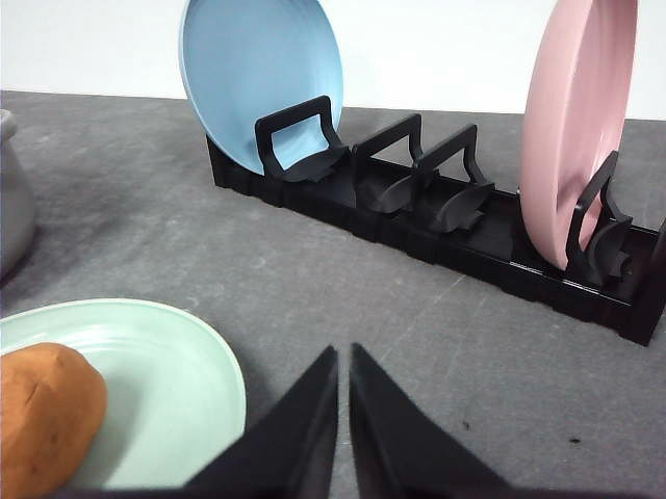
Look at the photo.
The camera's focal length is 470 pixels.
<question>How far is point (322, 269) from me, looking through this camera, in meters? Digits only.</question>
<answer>0.365</answer>
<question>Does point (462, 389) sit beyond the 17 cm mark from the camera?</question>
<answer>Yes</answer>
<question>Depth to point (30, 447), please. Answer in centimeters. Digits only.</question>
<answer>18.5</answer>
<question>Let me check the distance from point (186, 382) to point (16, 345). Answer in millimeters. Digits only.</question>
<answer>107</answer>
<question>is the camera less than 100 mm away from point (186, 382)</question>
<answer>No</answer>
